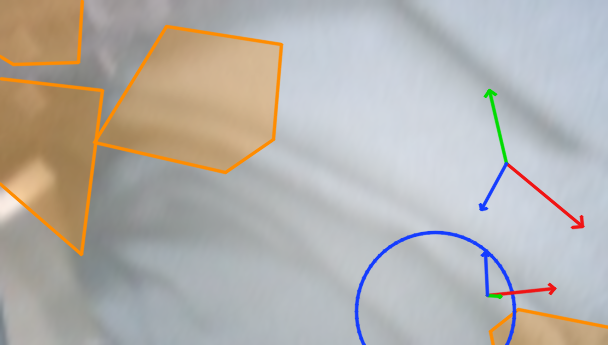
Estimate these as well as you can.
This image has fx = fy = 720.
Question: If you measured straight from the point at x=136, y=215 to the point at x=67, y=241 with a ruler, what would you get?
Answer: 1.6 centimeters

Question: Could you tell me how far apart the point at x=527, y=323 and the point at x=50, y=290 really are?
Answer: 9.1 centimeters

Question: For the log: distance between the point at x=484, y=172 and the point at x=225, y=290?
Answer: 6.1 centimeters

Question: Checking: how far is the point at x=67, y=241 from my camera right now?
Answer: 14.5 centimeters

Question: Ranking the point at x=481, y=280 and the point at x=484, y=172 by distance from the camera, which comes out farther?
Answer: The point at x=484, y=172

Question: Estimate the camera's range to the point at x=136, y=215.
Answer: 14.1 centimeters

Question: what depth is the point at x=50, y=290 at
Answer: 13.8 centimeters

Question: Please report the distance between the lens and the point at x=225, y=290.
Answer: 13.8 centimeters

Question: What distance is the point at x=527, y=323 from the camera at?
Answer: 12.7 centimeters

